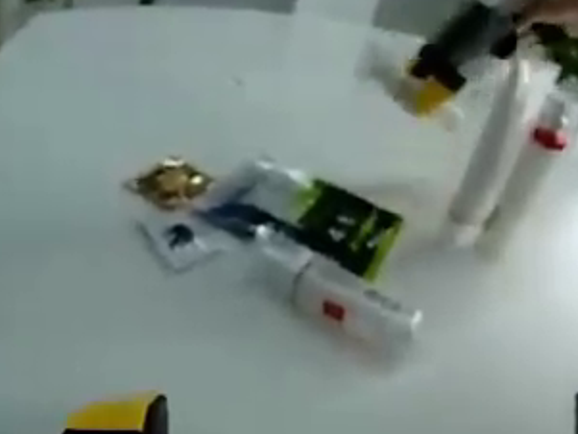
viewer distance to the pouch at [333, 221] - 0.348 m.
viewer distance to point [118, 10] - 0.867 m.
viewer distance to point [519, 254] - 0.365 m.
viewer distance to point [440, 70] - 0.337 m.
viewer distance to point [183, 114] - 0.463 m.
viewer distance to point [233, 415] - 0.204 m.
